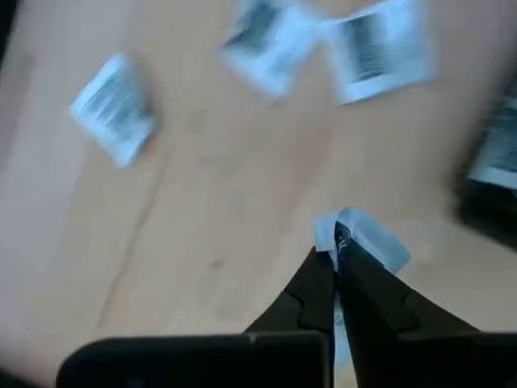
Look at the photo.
1. If the small white packet at column 109, row 108 were pushed directly toward the centre of the photo, which way would it move in the image, right or left?
1: left 2: right
2: right
2. If the aim is to nudge the white printed packet at column 379, row 42 so it ends up further from the small white packet at column 109, row 108, should the gripper contact the white printed packet at column 379, row 42 on its left or right side from the camera's perspective?
1: right 2: left
2: left
3. To drag a selection box from the center of the small white packet at column 109, row 108 to the center of the white printed packet at column 379, row 42 in top-origin pixel coordinates, would the y displacement be negative or positive?
1: negative 2: positive
1: negative
4. Scanning the photo bottom row first and moving up, which gets encountered earlier, the small white packet at column 109, row 108 or the white printed packet at column 379, row 42?
1: the small white packet 2: the white printed packet
1: the small white packet
